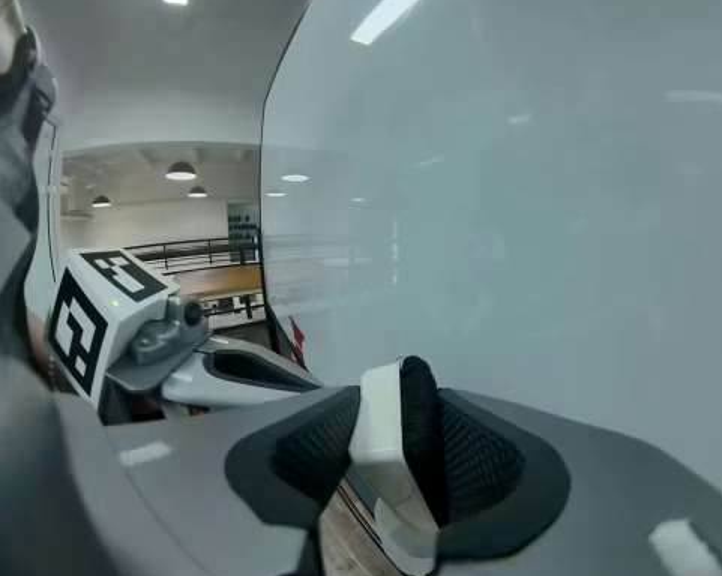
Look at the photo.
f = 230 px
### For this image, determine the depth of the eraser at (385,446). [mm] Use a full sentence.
Judging by eye, the eraser at (385,446) is 88 mm from the camera.

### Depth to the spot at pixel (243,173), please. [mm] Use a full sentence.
In this image, the depth of the spot at pixel (243,173) is roughly 4075 mm.

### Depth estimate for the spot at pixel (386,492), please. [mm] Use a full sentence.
Measured from the camera, the spot at pixel (386,492) is 90 mm away.

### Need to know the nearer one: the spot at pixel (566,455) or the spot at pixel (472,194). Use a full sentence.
Between the spot at pixel (566,455) and the spot at pixel (472,194), the one closer to the camera is the spot at pixel (566,455).

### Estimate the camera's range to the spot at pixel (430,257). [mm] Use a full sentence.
Judging by eye, the spot at pixel (430,257) is 142 mm from the camera.

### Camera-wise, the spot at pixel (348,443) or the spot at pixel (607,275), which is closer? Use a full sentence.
Looking at the spot at pixel (348,443) and the spot at pixel (607,275), the camera sits closer to the spot at pixel (607,275).

